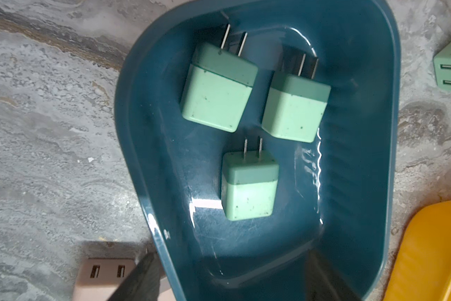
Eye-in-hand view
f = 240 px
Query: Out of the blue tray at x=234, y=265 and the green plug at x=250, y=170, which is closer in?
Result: The green plug.
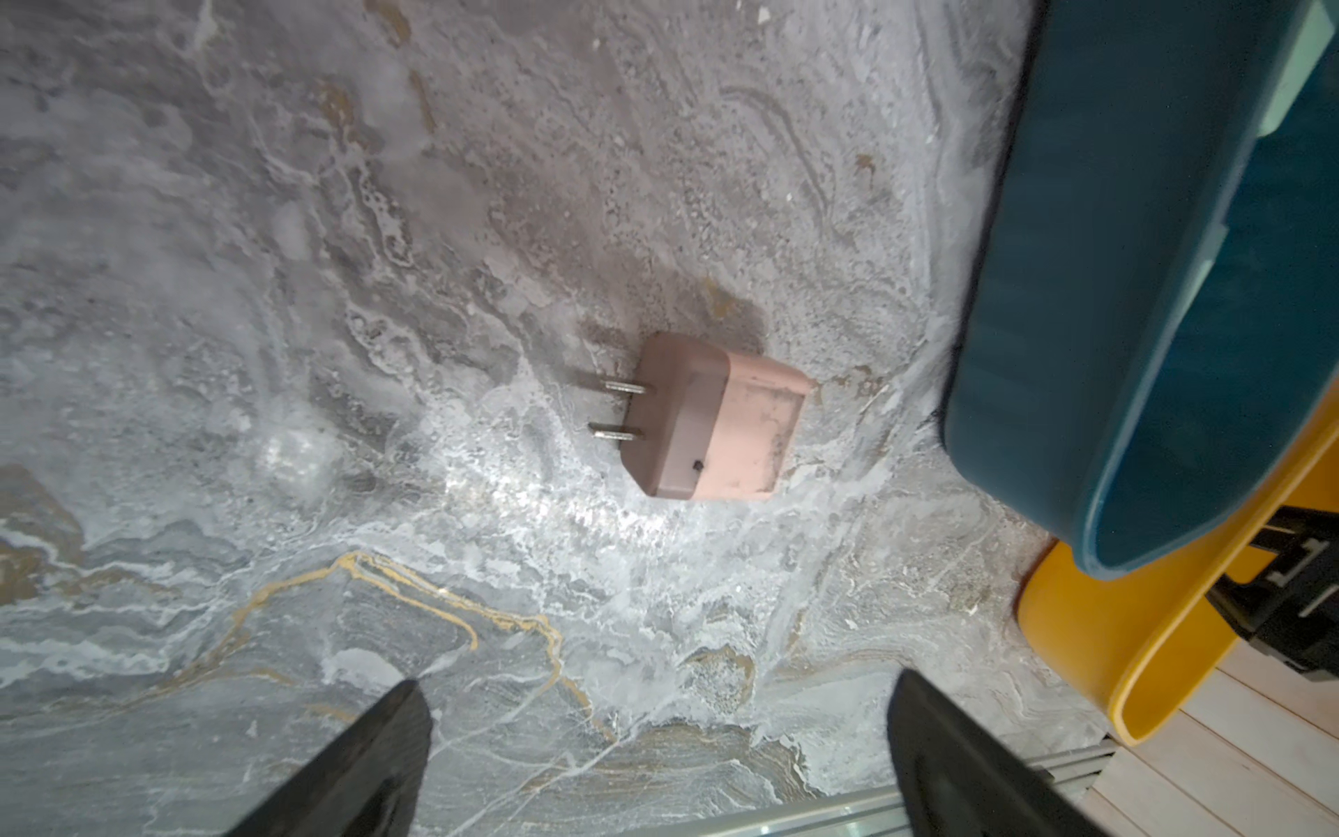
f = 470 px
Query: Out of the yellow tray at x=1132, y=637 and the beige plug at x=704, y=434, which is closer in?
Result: The beige plug.
